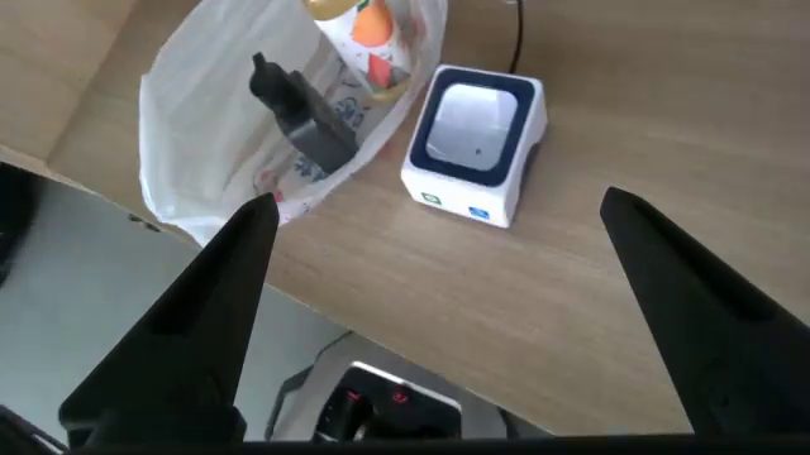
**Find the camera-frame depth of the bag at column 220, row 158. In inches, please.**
18.1 inches

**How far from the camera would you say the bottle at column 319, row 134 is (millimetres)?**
360 millimetres

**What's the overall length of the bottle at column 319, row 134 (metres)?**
0.119 metres

